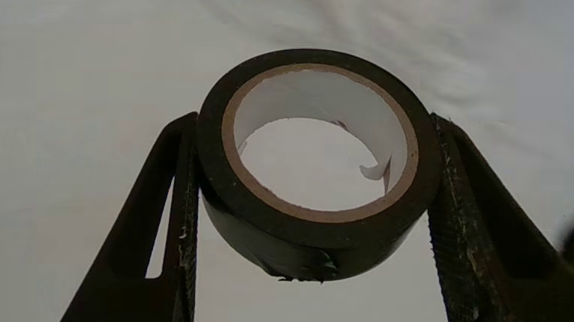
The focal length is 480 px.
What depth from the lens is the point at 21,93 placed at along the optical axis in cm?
40.4

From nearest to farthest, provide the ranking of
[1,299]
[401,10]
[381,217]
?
[381,217]
[1,299]
[401,10]

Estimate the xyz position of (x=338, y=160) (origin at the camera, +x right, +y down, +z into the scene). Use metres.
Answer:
(0.039, 0.000, 0.384)

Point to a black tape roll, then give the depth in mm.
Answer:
(314, 243), 91 mm

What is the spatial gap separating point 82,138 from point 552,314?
1.248 ft

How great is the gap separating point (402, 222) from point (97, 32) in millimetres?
418

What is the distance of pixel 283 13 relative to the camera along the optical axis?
1.383ft

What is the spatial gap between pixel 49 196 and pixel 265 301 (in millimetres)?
182

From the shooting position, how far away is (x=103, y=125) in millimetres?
397

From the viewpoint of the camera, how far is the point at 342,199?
1.216 feet

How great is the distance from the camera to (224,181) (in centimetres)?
9.8

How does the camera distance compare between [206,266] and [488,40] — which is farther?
[488,40]

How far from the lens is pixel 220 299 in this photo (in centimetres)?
33.9

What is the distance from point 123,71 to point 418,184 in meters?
0.373

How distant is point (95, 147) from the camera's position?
0.387 m

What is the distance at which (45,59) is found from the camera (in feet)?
1.384

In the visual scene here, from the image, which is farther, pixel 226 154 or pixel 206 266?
pixel 206 266

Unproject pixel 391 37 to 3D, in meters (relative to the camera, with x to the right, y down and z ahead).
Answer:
(0.087, -0.105, 0.410)
